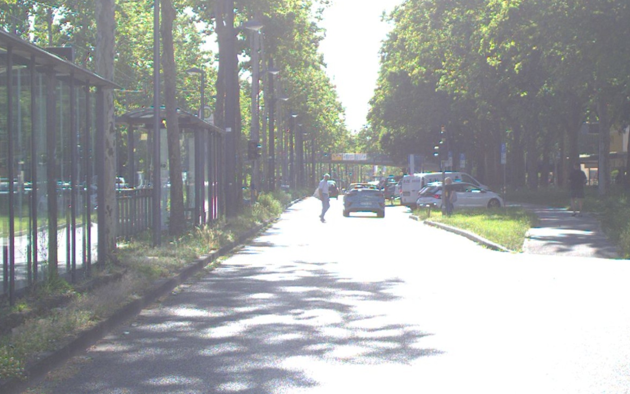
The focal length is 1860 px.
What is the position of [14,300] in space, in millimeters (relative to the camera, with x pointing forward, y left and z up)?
(17954, 2900, -989)

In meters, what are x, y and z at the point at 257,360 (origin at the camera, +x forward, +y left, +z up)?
(15.51, 0.48, -1.36)

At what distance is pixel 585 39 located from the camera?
2264 inches

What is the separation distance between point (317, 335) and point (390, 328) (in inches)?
40.8

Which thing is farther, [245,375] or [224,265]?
[224,265]

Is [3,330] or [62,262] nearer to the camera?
[3,330]

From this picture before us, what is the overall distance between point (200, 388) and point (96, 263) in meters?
8.40

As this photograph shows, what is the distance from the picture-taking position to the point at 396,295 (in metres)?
23.9

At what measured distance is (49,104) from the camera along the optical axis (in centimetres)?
1810

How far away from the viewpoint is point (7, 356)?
13.5 meters

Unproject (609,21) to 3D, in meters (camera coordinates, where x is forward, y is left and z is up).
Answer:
(54.68, -8.70, 5.15)

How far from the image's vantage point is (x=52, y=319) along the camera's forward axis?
651 inches

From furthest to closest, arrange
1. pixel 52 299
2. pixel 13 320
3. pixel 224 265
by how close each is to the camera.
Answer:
pixel 224 265, pixel 52 299, pixel 13 320

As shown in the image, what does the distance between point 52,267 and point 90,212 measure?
2774mm

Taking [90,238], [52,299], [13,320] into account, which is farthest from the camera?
[90,238]

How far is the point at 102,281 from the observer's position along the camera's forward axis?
2133 centimetres

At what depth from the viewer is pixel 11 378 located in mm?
12543

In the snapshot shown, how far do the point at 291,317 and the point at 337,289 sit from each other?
503cm

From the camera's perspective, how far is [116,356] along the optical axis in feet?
52.0

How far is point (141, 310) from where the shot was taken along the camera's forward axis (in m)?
19.2

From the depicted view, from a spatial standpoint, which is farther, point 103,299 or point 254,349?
point 103,299

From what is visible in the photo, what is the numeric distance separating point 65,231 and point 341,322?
300cm

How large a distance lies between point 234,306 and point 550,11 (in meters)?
35.2
